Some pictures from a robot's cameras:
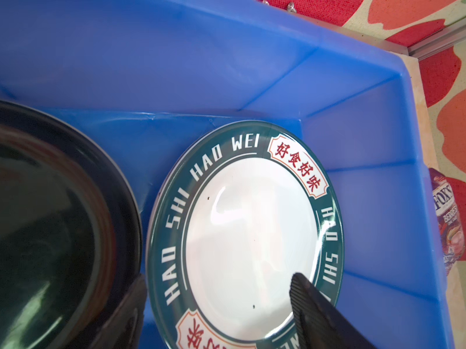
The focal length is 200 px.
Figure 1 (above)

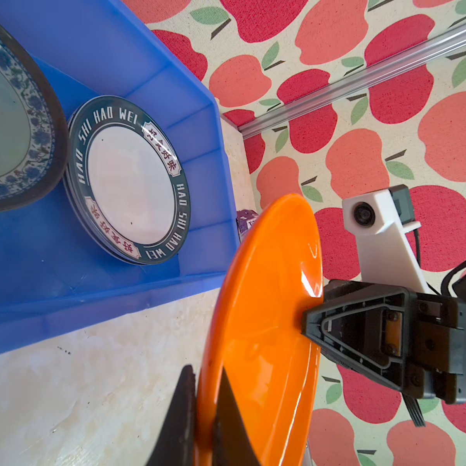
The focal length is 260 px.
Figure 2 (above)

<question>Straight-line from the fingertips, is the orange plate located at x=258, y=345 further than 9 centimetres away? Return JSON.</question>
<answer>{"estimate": false}</answer>
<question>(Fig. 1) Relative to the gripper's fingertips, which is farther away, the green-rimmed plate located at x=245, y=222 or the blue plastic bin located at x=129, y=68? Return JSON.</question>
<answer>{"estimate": "blue plastic bin"}</answer>
